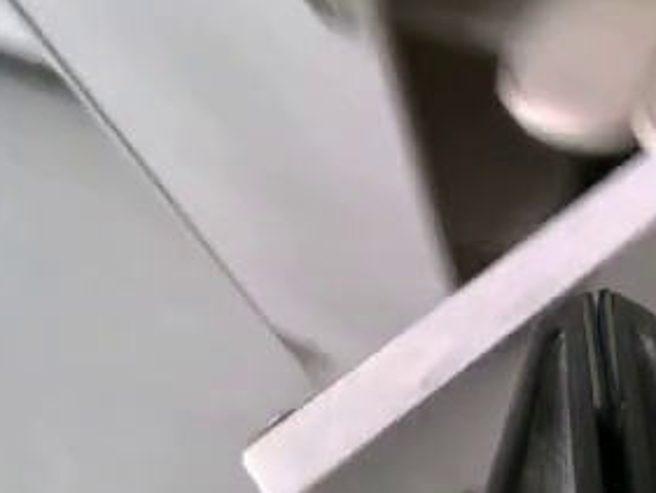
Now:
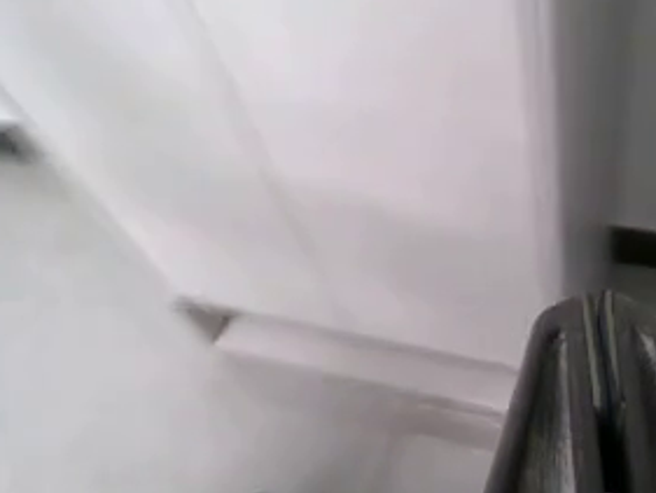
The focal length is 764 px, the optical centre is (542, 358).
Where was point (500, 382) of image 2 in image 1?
out of view
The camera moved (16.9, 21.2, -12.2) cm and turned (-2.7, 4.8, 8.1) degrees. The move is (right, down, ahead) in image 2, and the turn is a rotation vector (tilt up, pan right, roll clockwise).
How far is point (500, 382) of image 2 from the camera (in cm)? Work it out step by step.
Match in image 1: out of view, so can't triangulate
Depth ≈ 96.0 cm
